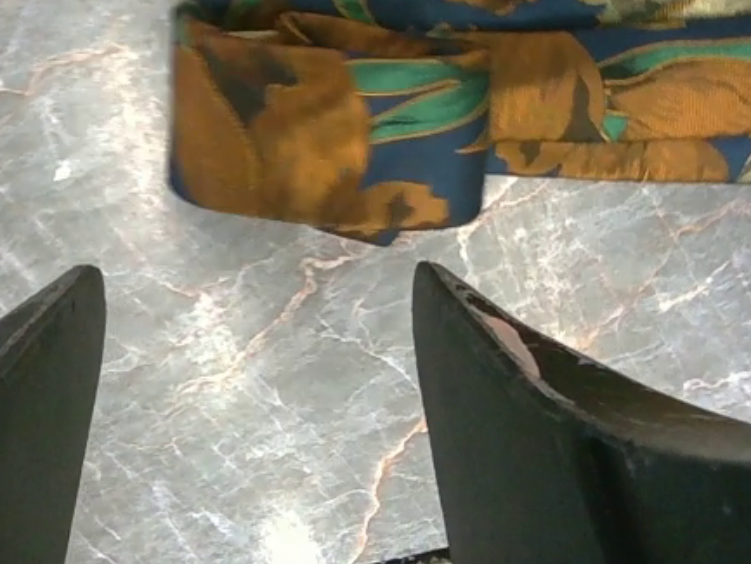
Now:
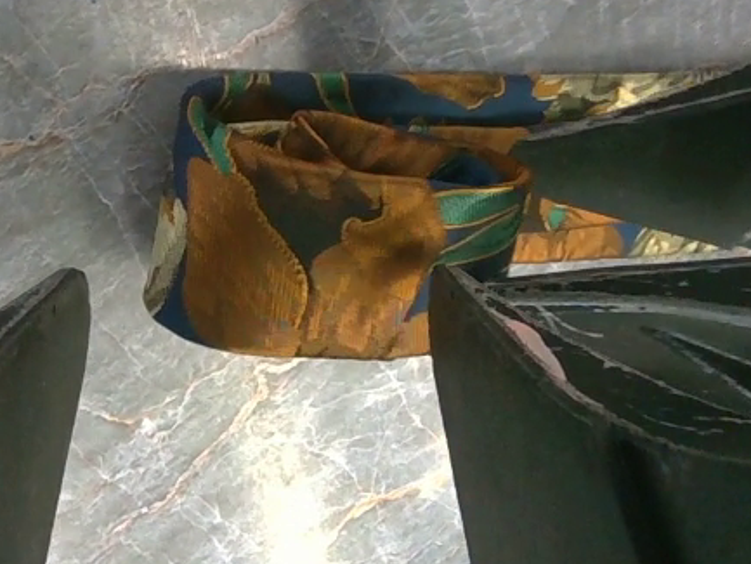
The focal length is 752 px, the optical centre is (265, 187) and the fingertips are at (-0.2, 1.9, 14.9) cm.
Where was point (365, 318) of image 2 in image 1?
[315, 184]
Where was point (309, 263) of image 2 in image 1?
[248, 128]
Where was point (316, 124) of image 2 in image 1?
[306, 24]
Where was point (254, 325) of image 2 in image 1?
[217, 183]
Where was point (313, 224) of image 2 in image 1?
[242, 92]
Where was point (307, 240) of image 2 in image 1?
[241, 106]
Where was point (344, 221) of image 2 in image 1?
[266, 87]
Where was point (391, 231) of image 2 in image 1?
[319, 101]
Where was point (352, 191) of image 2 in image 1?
[270, 61]
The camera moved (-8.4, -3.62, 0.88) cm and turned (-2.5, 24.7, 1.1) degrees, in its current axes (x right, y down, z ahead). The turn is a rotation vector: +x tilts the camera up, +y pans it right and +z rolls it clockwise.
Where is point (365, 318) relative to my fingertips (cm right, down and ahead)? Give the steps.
Match in image 1: (315, 184)
Lens distortion: small
Corrected for the turn = (315, 184) rotated by (2.5, -24.7, -1.1) degrees = (-23, 152)
Parallax in x = -23 − 365 = -388 px
Pixels from centre = -23 − 265 = -288 px
Depth = (focal length × move right − pixels from centre × move ahead) / parallax = (752 × (-8.4) − (-288) × 0.88) / (-388) = (-6316.8 − (-253.44)) / (-388) = -6063.36 / (-388) = 15.6 cm
Right of the camera = (x − centre x) × depth / focal length = (365 − 265) × 15.6 / 752 = 2.1 cm
Down from the camera = (y − centre y) × depth / focal length = (318 − 187) × 15.6 / 752 = 2.7 cm
Offset = (right, down, depth) − fingertips = (2.1, 2.7, 15.6) − (-0.2, 1.9, 14.9) = (2.3, 0.8, 0.7) cm
Would the fingertips close on that exact spot? maybe
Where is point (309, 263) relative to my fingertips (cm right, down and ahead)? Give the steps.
Match in image 1: (248, 128)
Lens distortion: small
Corrected for the turn = (248, 128) rotated by (2.5, -24.7, -1.1) degrees = (-104, 90)
Parallax in x = -104 − 309 = -413 px
Pixels from centre = -104 − 265 = -369 px
Depth = (focal length × move right − pixels from centre × move ahead) / parallax = (752 × (-8.4) − (-369) × 0.88) / (-413) = (-6316.8 − (-324.72)) / (-413) = -5992.08 / (-413) = 14.5 cm
Right of the camera = (x − centre x) × depth / focal length = (309 − 265) × 14.5 / 752 = 0.8 cm
Down from the camera = (y − centre y) × depth / focal length = (263 − 187) × 14.5 / 752 = 1.5 cm
Offset = (right, down, depth) − fingertips = (0.8, 1.5, 14.5) − (-0.2, 1.9, 14.9) = (1.0, -0.4, -0.4) cm
Would the fingertips close on that exact spot? yes
